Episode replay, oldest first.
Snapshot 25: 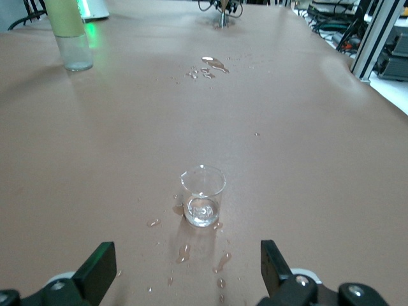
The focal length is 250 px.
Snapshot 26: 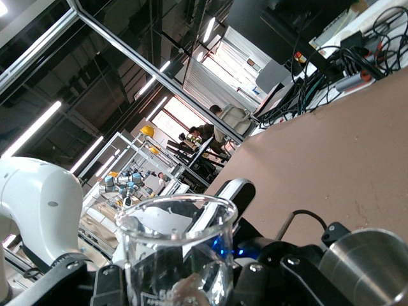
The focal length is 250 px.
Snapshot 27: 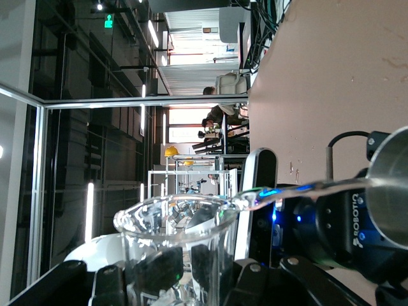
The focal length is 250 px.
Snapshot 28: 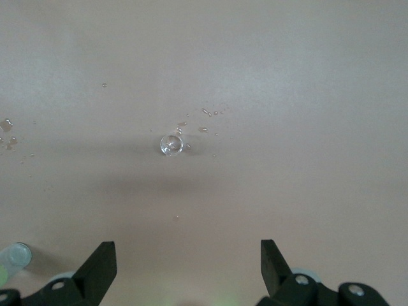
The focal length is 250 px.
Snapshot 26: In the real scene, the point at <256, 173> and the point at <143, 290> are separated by 76.7 centimetres, point to point.
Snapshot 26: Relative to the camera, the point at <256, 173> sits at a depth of 83.3 centimetres.
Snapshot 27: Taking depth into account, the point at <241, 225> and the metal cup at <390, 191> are 10.5 centimetres apart.
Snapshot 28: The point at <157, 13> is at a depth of 56.6 centimetres.
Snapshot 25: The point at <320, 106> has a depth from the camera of 55.5 centimetres.
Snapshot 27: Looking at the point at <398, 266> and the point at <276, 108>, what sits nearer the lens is the point at <398, 266>.
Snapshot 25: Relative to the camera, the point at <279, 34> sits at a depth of 104.3 centimetres.
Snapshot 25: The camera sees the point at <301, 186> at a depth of 36.4 centimetres.
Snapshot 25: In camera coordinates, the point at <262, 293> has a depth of 24.7 centimetres.
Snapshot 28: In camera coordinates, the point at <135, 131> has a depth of 61.5 centimetres.
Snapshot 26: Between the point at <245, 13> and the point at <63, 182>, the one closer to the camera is the point at <63, 182>.
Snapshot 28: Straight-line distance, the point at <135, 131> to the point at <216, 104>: 20.9 centimetres.
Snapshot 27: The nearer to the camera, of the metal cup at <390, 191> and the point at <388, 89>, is the metal cup at <390, 191>.
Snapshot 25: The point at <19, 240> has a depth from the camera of 27.8 centimetres.
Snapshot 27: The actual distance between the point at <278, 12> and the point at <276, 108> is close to 30.0 centimetres.
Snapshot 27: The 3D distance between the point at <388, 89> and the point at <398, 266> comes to 22.8 centimetres.
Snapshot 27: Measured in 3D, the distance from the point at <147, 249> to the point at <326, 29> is 50.5 centimetres.
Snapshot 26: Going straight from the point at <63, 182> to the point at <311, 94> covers 83.8 centimetres.
